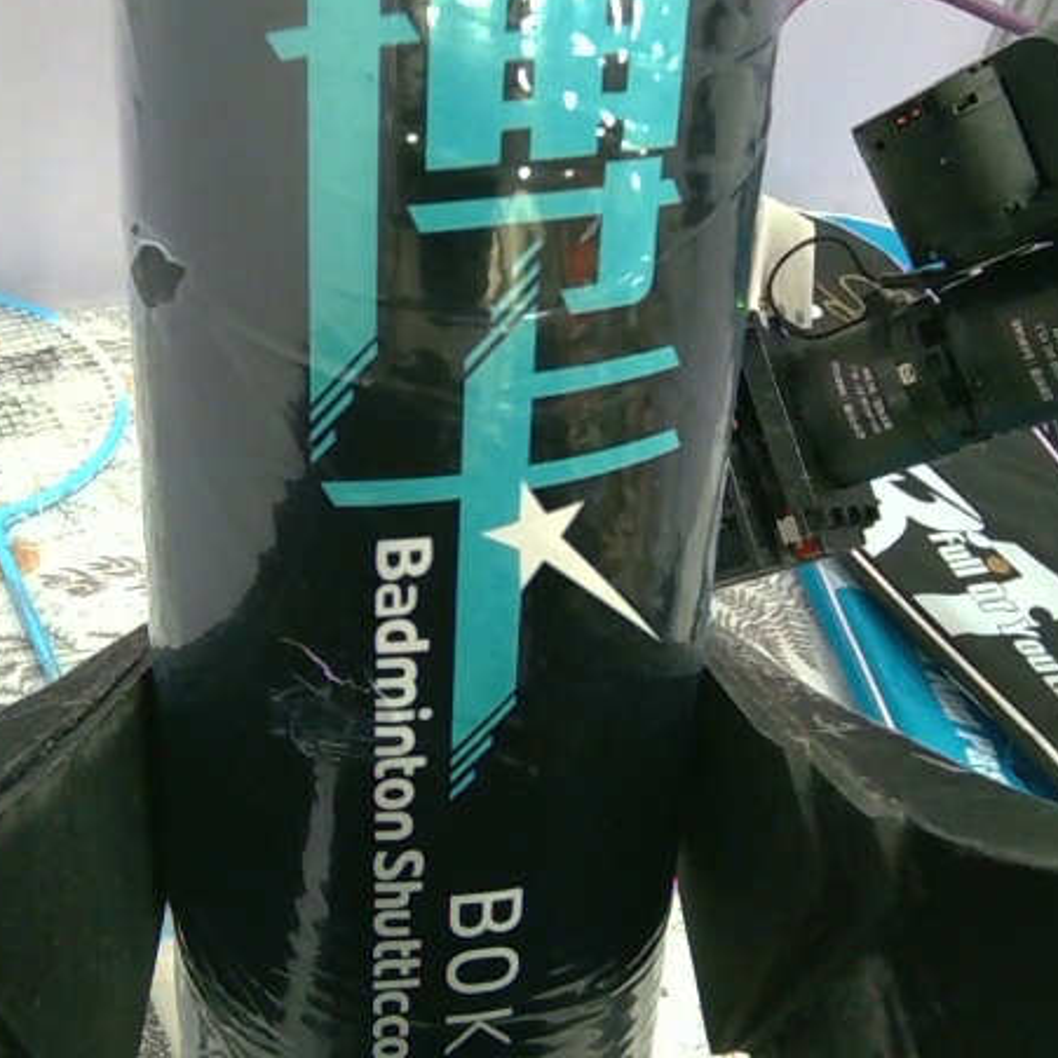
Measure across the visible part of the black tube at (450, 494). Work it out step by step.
Physical size ≈ 5.5 cm
Edges: (148, 494), (719, 494)
Size in pixels = 719 - 148 = 571 px
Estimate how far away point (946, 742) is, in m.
0.44
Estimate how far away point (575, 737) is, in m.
0.09
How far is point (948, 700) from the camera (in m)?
0.46
